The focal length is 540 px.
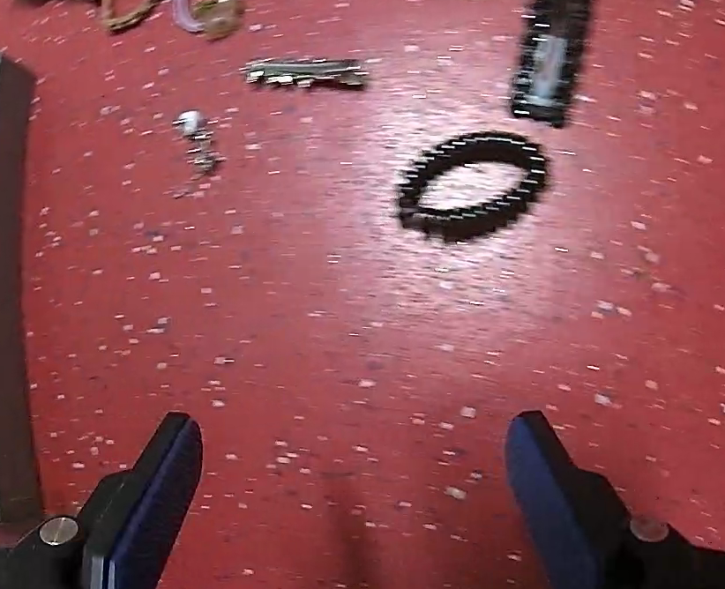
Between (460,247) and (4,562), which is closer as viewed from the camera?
(4,562)

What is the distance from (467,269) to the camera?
210 mm

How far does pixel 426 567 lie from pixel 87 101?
1.000 feet

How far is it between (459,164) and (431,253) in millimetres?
39

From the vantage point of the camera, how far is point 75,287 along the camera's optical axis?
0.264 meters

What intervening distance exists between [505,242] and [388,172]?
57mm

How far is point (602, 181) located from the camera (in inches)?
7.82

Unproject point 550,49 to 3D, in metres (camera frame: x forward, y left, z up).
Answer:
(0.205, -0.081, 0.104)

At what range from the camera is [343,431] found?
0.217 meters

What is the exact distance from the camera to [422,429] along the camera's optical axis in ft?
0.683

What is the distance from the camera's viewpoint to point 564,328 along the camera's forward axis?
0.649ft

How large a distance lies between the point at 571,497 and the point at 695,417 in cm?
13.4

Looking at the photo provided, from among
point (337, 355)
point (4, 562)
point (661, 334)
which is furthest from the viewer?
point (337, 355)

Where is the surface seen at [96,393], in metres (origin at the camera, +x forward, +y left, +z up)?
(0.253, 0.137, -0.052)

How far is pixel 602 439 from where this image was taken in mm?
189

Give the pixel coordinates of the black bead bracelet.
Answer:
(472, 183)

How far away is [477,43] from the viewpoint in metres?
0.218

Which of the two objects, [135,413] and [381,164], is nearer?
[381,164]
